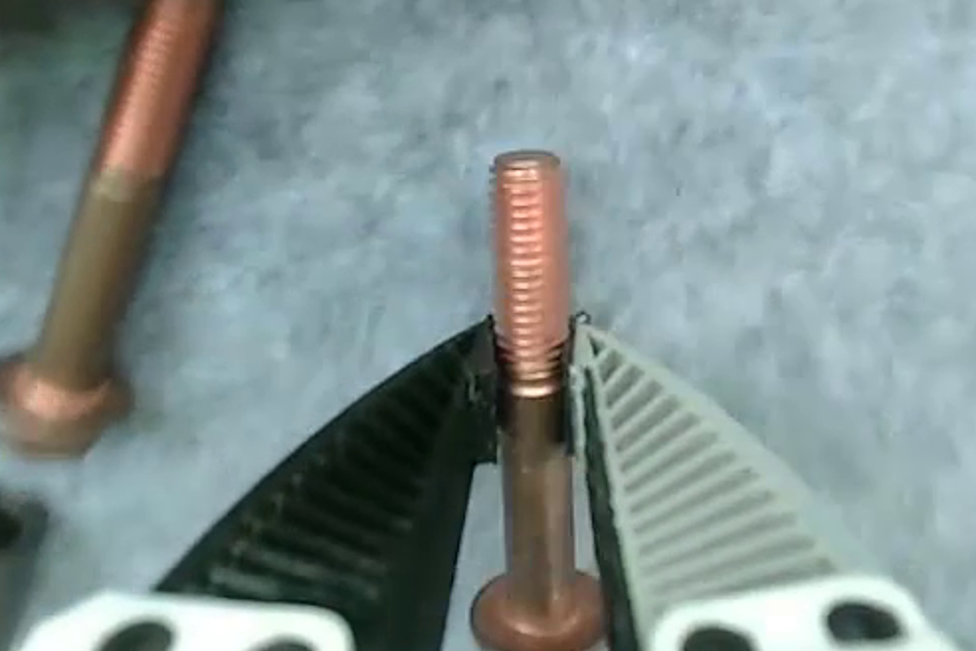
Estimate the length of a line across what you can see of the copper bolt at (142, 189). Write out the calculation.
Actual size ≈ 6.8 cm
Edge pixels: (30, 453), (217, 16)
Size in pixels = √((217 − 30)² + (453 − 16)²) = 475 px
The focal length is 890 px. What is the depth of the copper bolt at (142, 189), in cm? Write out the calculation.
Distance from the camera = focal length × actual size ÷ size in pixels = 890 × 6.8 ÷ 475 = 12.7 cm
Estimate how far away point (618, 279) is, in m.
0.129
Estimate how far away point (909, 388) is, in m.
0.134
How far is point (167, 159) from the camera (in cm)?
11.9
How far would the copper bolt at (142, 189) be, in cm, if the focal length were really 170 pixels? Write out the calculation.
Distance from the camera = focal length × actual size ÷ size in pixels = 170 × 6.8 ÷ 475 = 2.4 cm
